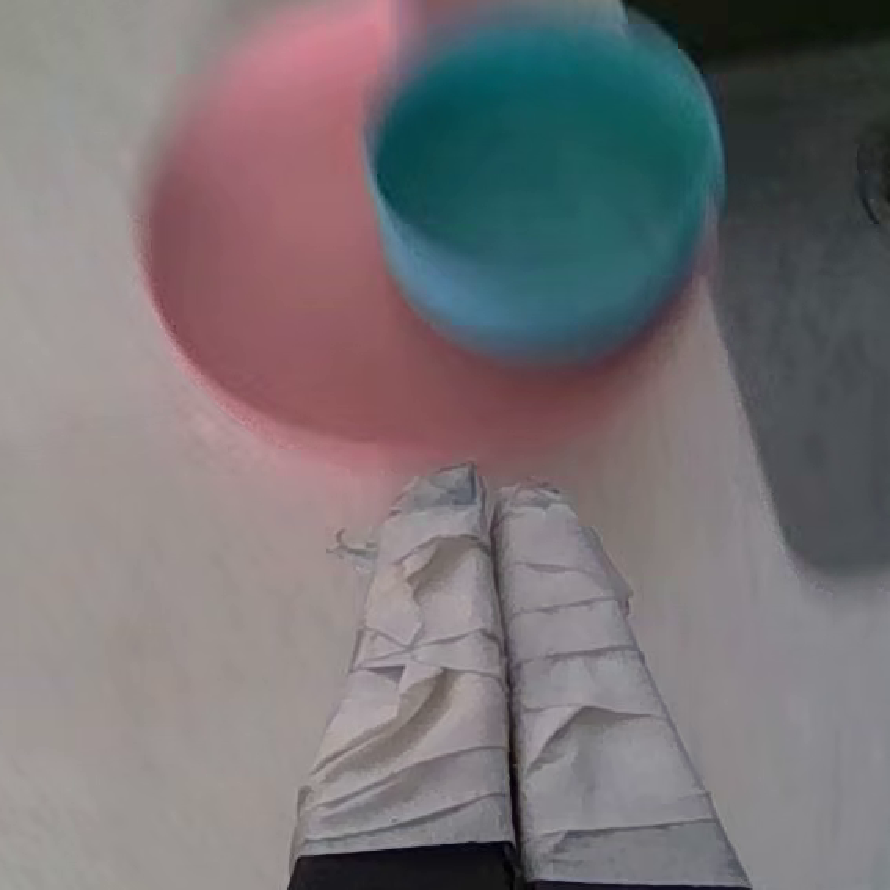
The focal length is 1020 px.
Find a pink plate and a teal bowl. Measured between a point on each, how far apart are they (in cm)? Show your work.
Pink plate: pixel (303, 339), depth ≈ 39.6 cm
Teal bowl: pixel (547, 151), depth ≈ 36.8 cm
Gap across the image ≈ 11.0 cm
Depth gap = 39.6 - 36.8 = 2.8 cm
Total distance = √(gap across the image² + depth gap²) = √(11.0² + 2.8²) = 11.4 cm
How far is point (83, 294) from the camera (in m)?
0.423
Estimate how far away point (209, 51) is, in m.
0.467
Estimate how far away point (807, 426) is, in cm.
36.9
